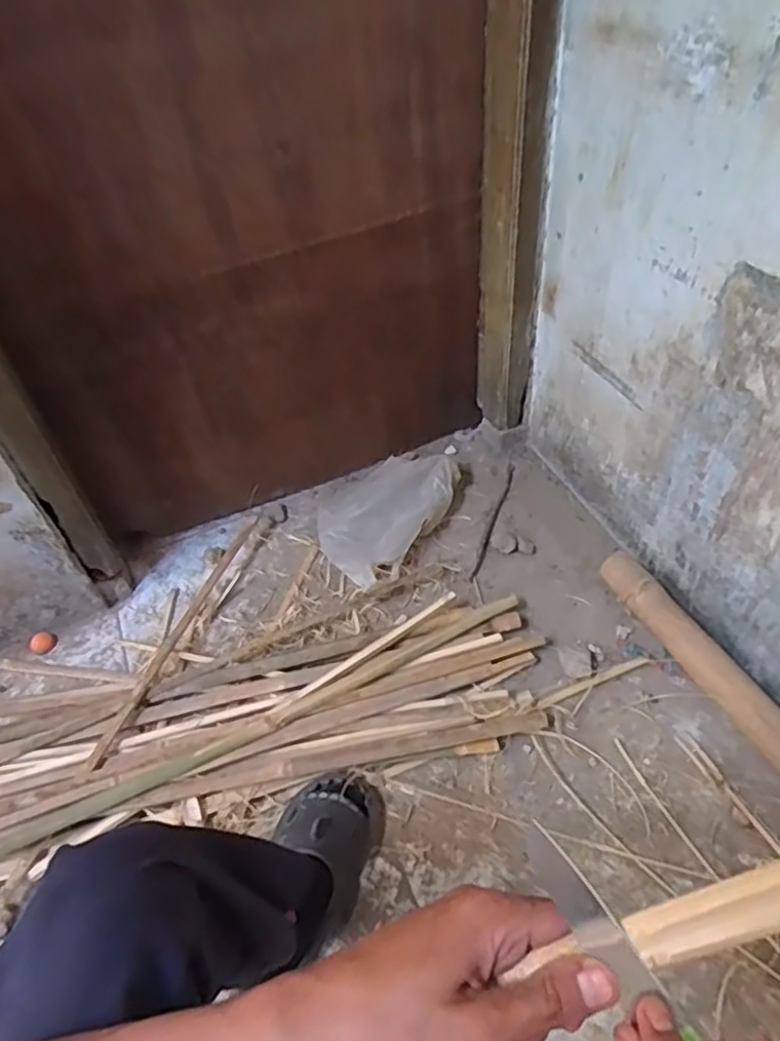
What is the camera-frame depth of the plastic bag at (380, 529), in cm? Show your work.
Edge pixels: (448, 454), (335, 567)
True size across the view ≈ 31.2 cm
Size in the image = √((448 - 335)² + (567 - 454)²) = 160 px
Focal length ≈ 670 px
Distance from the camera = focal length × true size / size in the image = 670 × 31.2 / 160 = 130.7 cm
